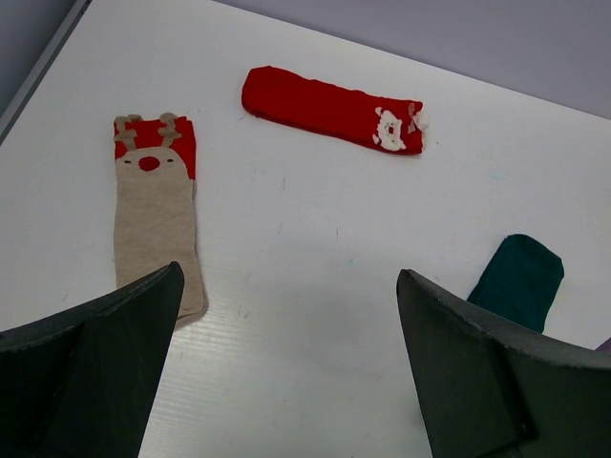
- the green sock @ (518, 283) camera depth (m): 0.44
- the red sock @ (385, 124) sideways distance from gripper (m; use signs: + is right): +0.11
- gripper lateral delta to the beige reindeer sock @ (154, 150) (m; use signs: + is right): -0.16
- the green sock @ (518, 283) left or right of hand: right
